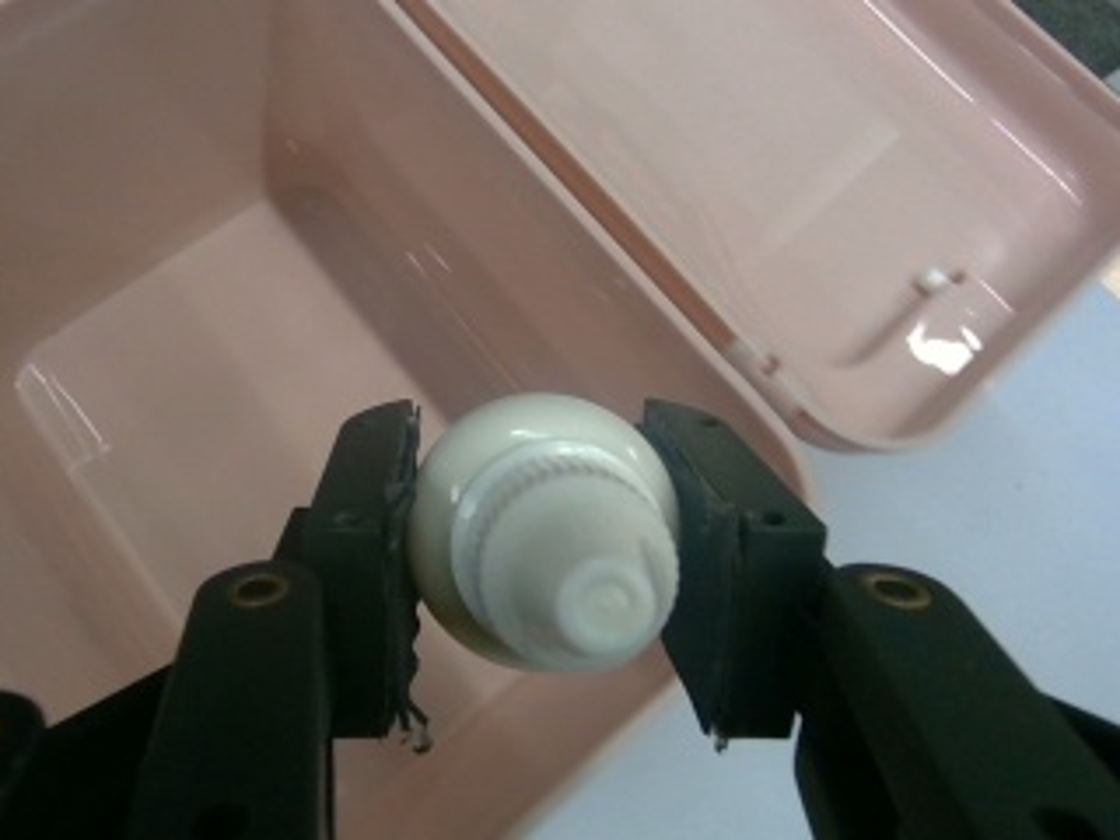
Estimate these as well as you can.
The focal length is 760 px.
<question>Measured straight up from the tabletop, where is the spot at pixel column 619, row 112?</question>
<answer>6.0 cm</answer>
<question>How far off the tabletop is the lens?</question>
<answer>27.7 cm</answer>
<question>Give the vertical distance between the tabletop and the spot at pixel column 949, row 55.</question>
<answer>8.7 cm</answer>
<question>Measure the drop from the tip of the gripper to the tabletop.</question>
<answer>16.8 cm</answer>
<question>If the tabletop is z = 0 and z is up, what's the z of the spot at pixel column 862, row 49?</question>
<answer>7.9 cm</answer>
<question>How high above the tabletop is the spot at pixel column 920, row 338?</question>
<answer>9.5 cm</answer>
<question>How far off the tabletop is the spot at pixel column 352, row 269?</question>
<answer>0.0 cm</answer>
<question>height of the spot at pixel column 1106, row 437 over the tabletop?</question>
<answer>0.0 cm</answer>
